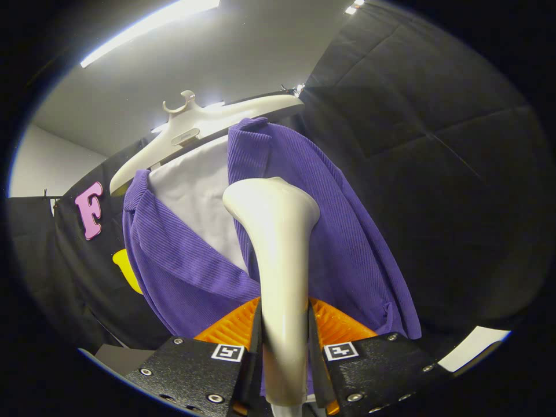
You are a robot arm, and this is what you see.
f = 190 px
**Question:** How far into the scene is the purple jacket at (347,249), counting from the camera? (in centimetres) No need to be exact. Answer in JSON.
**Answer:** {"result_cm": 20}

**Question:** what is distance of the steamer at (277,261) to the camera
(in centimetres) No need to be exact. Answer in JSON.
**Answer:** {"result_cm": 12}

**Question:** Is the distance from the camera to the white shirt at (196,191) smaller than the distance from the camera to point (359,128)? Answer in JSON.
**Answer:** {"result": true}

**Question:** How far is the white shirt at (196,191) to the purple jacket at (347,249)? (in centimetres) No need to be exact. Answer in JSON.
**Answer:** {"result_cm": 21}

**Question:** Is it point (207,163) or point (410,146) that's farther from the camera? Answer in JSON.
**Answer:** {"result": "point (410,146)"}

